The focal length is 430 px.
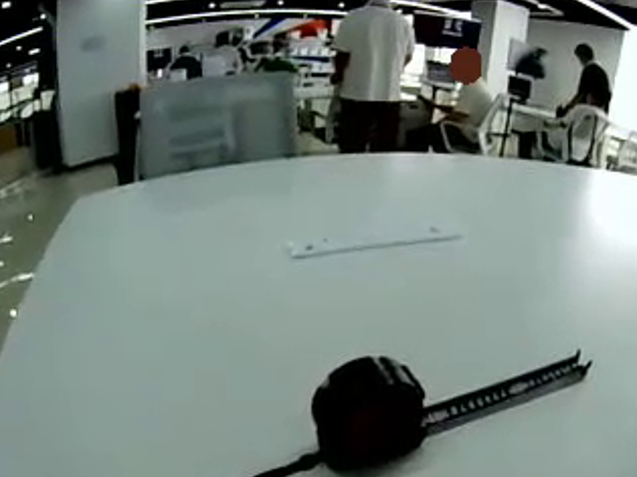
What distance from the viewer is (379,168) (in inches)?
44.31

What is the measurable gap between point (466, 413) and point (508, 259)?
37.4 centimetres

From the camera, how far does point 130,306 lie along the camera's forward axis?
1.753ft

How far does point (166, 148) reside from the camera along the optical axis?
1.202 metres

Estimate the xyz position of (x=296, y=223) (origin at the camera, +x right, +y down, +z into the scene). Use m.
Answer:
(-0.039, -0.027, 0.761)

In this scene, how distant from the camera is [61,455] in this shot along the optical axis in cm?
31.2

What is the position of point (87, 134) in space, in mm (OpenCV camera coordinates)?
(-2984, -1532, 4947)

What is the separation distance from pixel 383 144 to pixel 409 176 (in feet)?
5.443

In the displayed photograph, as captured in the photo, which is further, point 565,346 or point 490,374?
point 565,346

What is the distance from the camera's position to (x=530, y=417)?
34.1 cm

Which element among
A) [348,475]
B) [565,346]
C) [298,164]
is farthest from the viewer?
[298,164]

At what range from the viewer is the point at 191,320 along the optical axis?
0.498 m

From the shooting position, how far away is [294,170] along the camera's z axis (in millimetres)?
1092

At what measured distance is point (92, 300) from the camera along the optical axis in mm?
554

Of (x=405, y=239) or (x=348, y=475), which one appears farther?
(x=405, y=239)

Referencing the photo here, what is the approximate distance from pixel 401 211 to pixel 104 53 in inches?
223.58

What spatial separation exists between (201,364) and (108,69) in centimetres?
581.2

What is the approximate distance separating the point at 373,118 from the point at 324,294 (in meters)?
2.187

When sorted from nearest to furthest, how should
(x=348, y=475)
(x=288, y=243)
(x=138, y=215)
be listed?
(x=348, y=475) → (x=288, y=243) → (x=138, y=215)

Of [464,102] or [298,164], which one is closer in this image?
[298,164]

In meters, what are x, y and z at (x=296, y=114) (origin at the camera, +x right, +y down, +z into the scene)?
(-0.078, -0.386, 1.294)

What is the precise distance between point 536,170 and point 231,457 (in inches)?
51.77

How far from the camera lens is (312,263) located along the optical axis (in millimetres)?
619
